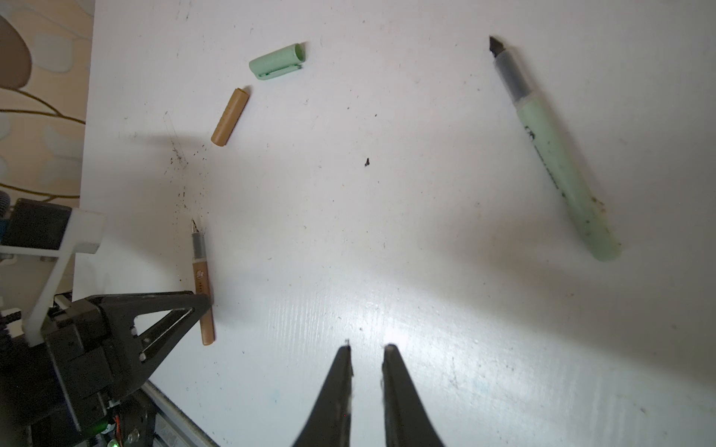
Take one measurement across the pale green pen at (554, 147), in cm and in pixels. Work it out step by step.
Actual size ≈ 12.0 cm
Edges: (499, 40), (611, 259)
Size in the image = √((611 − 499)² + (259 − 40)²) = 246 px
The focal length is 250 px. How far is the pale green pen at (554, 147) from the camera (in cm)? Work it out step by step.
Distance = focal length × actual size ÷ size in the image = 250 × 12.0 ÷ 246 = 12.2 cm
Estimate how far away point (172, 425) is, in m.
0.294
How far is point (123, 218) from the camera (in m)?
0.369
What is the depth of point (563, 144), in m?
0.124
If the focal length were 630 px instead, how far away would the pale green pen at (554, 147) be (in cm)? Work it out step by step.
Distance = focal length × actual size ÷ size in the image = 630 × 12.0 ÷ 246 = 30.7 cm
